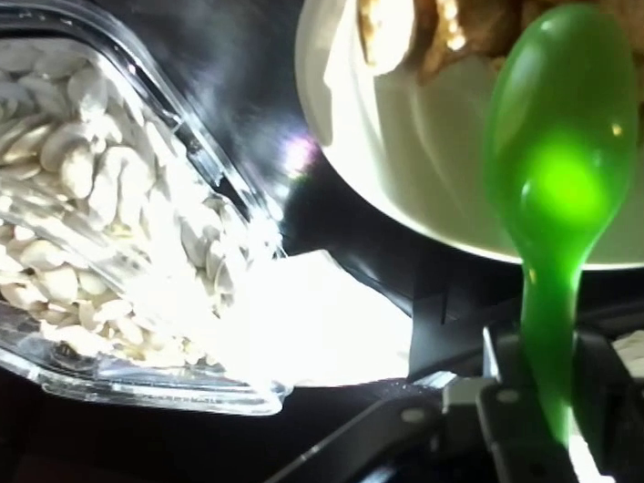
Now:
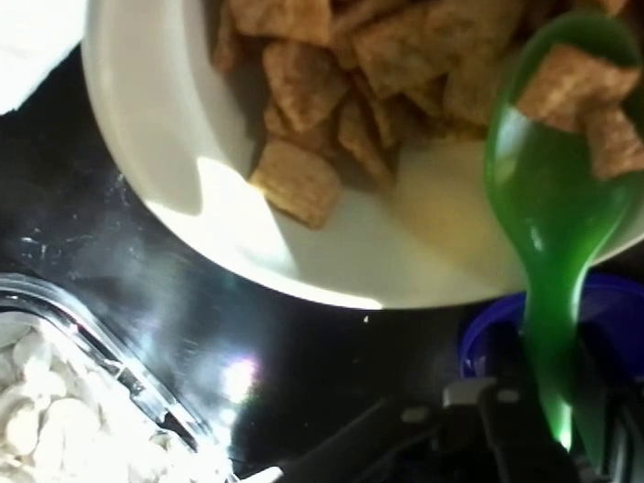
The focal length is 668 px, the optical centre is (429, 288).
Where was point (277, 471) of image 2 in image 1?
[324, 255]
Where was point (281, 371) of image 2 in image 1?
hidden
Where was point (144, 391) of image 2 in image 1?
[201, 150]
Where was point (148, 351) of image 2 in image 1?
[209, 108]
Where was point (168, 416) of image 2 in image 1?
[223, 181]
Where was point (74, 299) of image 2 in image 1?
[133, 36]
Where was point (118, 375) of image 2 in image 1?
[176, 129]
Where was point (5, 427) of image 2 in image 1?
[59, 167]
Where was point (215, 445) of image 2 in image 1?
[268, 218]
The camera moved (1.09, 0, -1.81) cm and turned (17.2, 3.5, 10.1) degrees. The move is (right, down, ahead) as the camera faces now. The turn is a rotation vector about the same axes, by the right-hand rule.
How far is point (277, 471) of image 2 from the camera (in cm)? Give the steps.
Same point in image 1: (324, 255)
Lens distortion: small
With the camera's turn undone = (324, 255) rotated by (-17.2, -3.5, -10.1) degrees = (291, 483)
Shift in x = 291 - 277 = 14 px
Pixels from centre = 291 - 429 = -138 px
Depth = (focal length · move right - pixels from centre · move ahead) / shift = (668 · 1.09 - (-138) · (-1.81)) / 14 = (728.12 - 249.78) / 14 = 478.34 / 14 = 34.2 cm
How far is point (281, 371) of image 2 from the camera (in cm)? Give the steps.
Same point in image 1: hidden, so can't triangulate
Depth by eye ≈ 27.4 cm
